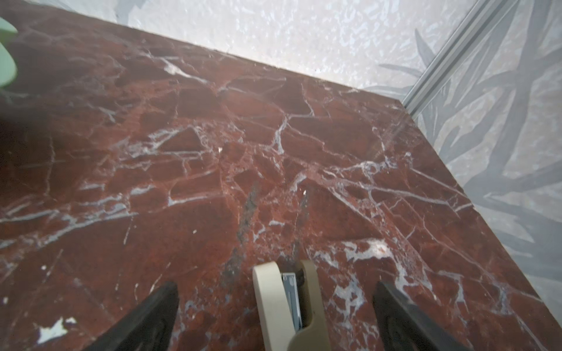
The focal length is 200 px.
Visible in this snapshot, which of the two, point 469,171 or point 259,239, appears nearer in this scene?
point 259,239

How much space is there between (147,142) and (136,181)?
0.05 meters

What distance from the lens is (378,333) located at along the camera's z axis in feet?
0.48

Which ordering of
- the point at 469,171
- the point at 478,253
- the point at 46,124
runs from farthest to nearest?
the point at 469,171 > the point at 478,253 > the point at 46,124

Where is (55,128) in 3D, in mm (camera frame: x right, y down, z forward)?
(-205, -42, 186)

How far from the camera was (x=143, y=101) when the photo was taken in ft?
0.78

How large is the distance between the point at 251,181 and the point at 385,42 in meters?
0.39

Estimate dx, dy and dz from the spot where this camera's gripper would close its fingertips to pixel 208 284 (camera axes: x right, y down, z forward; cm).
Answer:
(-4.5, 2.1, 4.6)

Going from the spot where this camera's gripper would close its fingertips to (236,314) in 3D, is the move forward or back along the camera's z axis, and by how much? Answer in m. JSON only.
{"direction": "forward", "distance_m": 0.039}

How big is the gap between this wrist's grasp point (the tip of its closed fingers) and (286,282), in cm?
4.1

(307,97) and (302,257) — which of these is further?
(307,97)

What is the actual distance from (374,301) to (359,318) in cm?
7.3

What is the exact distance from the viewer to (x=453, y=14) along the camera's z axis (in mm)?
352

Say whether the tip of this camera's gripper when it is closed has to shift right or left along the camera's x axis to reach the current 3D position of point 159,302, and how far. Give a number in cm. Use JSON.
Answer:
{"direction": "left", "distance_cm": 4.4}

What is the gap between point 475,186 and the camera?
321 millimetres

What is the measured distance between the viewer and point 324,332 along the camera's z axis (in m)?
0.12

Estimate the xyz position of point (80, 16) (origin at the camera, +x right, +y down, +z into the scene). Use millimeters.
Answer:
(-316, -247, 325)

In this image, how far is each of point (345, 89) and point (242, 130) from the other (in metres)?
0.26

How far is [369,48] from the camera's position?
0.39 meters

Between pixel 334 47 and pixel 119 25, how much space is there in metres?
0.38

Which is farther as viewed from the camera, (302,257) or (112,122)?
(112,122)

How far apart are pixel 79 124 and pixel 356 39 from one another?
44.3cm

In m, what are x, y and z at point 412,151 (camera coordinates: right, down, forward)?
(0.222, -0.037, 0.316)

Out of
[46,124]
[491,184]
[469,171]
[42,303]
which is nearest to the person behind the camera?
[42,303]

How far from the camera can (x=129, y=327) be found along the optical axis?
2.58 inches

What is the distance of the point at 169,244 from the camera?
0.15 meters

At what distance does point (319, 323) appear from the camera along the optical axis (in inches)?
4.63
